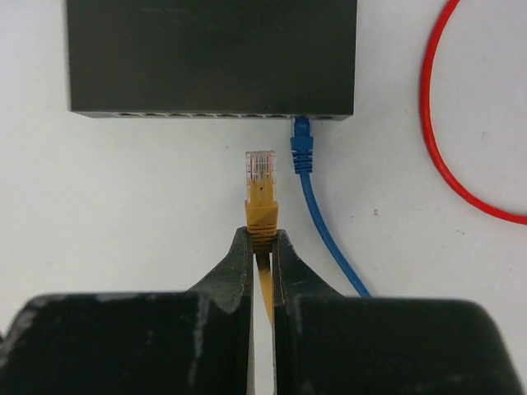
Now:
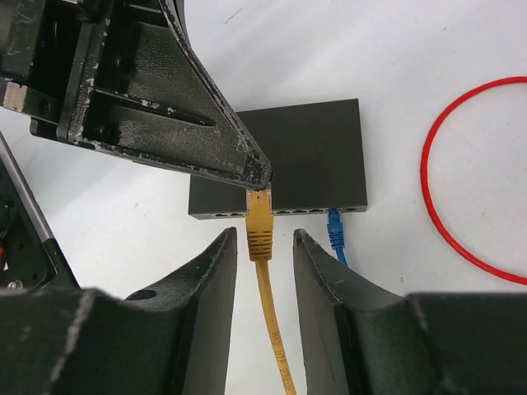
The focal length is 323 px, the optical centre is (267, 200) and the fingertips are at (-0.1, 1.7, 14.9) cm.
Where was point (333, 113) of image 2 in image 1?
out of view
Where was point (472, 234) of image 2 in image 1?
[466, 159]
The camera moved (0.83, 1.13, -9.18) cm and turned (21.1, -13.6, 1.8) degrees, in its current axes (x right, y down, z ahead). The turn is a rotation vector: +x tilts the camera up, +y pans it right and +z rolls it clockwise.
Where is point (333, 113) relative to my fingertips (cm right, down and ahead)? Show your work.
Same point in image 1: out of view, so can't triangulate
Estimated depth ≈ 29.0 cm
Right of the camera = (x - centre x) × depth / focal length = (333 - 267) × 29.0 / 323 = 5.9 cm
Down from the camera = (y - centre y) × depth / focal length = (113 - 200) × 29.0 / 323 = -7.8 cm
Offset = (right, down, depth) - fingertips = (5.9, -7.8, 29.0) - (-0.1, 1.7, 14.9) = (6.0, -9.5, 14.1) cm
Between the fingers? no
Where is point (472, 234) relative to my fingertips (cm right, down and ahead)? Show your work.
Same point in image 1: (466, 159)
Lens distortion: small
Corrected for the turn = (466, 159) rotated by (-21.1, 13.6, -1.8) degrees = (599, 275)
Shift in x = 599 - 472 = 127 px
Pixels from centre = 599 - 267 = 332 px
Depth = (focal length × move right - pixels from centre × move ahead) / shift = (323 × 0.83 - 332 × (-9.18)) / 127 = (268.09 - (-3047.76)) / 127 = 3315.85 / 127 = 26.1 cm
Right of the camera ≈ 16.8 cm
Down from the camera ≈ 2.9 cm
Offset = (right, down, depth) - fingertips = (16.8, 2.9, 26.1) - (-0.1, 1.7, 14.9) = (16.9, 1.2, 11.2) cm
Between the fingers? no
